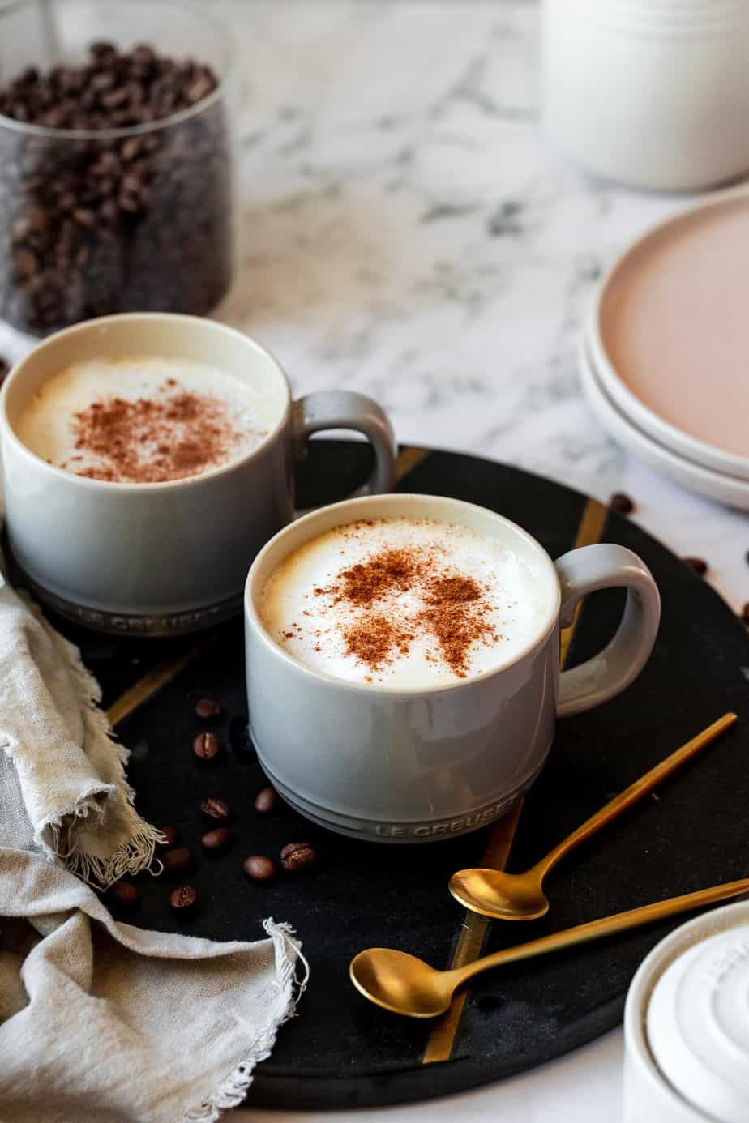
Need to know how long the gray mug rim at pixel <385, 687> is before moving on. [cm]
Best guess, 9.2 cm.

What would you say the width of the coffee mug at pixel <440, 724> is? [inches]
It measures about 5.0 in.

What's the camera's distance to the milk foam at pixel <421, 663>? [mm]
About 614 mm from the camera.

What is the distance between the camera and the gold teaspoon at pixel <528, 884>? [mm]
I'd say 619 mm.

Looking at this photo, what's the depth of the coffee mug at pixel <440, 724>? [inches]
23.6 in, roughly.

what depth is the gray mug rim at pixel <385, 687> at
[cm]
The camera is 59.6 cm from the gray mug rim at pixel <385, 687>.

